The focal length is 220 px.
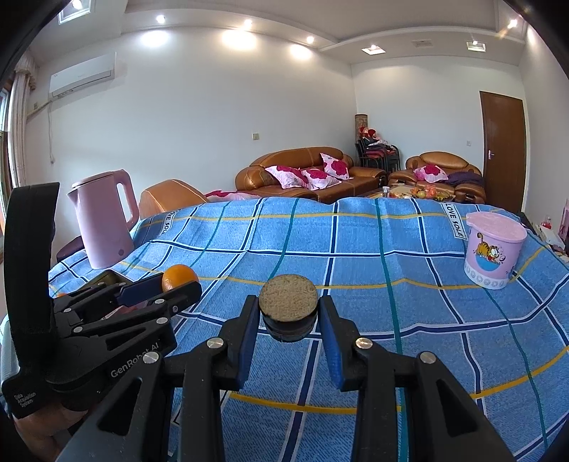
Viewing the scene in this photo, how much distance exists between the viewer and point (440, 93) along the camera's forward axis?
239.9 centimetres

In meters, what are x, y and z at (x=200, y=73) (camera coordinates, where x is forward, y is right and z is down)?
(1.848, -1.026, -2.033)

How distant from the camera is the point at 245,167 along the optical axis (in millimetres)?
2629

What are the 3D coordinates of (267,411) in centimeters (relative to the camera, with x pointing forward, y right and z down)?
(13.2, -1.5, 12.8)

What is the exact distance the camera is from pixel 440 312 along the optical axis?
18.4 centimetres

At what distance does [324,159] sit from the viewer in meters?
2.962

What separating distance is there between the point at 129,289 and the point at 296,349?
0.158 metres

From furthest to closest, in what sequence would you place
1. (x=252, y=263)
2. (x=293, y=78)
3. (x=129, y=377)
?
(x=293, y=78) → (x=252, y=263) → (x=129, y=377)

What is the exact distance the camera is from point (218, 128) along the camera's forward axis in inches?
88.58

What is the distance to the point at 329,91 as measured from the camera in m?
3.170

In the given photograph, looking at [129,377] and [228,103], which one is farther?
[228,103]

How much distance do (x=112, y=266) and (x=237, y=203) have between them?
341mm

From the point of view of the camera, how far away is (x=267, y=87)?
8.064 ft

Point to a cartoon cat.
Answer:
(493, 249)

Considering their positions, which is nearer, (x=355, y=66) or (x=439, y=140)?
(x=439, y=140)

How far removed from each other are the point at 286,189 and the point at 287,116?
1.459 m

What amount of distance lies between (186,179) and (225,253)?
2.202 meters

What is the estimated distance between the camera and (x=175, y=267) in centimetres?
17.6
